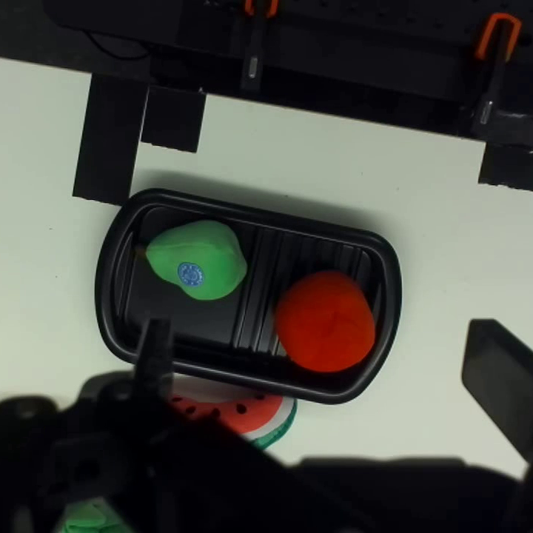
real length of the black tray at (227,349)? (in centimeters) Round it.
close to 26 cm

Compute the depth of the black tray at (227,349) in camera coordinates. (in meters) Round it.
The black tray at (227,349) sits about 0.49 m away.

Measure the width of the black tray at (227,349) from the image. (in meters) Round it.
0.15 m wide.

